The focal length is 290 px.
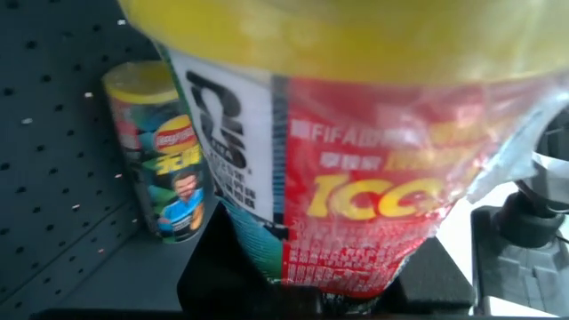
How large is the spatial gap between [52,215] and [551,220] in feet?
2.222

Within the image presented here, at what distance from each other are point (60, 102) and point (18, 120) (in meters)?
0.030

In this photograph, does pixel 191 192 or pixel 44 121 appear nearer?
pixel 44 121

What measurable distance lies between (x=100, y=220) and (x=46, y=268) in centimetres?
5.7

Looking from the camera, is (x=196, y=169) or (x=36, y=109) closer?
(x=36, y=109)

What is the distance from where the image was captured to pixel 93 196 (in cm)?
28.2

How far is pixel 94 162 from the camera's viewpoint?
0.270m

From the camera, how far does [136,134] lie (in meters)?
0.244

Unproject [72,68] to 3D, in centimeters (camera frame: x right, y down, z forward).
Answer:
(-16.0, -7.1, 22.5)

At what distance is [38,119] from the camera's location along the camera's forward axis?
0.215 metres

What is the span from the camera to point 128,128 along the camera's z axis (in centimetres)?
24.1

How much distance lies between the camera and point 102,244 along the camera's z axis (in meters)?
0.310

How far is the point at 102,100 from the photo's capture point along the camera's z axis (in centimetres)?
25.6

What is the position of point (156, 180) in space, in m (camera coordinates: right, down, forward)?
(-0.119, 0.018, 0.276)

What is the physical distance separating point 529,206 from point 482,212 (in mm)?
88

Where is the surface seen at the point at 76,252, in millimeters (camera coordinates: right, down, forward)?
(-199, 89, 284)

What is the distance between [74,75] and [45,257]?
0.524 feet

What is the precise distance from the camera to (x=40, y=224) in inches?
9.56

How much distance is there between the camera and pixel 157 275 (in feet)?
1.042

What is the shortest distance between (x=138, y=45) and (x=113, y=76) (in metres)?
0.053
